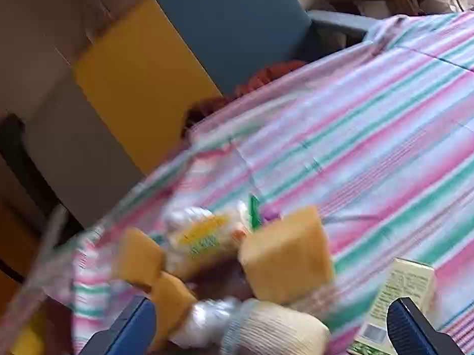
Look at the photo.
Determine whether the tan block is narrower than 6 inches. Yes
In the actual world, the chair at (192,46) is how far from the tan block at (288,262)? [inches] 34.1
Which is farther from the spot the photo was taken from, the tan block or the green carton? tan block
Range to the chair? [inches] 33.2
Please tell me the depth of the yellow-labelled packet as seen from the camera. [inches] 10.9
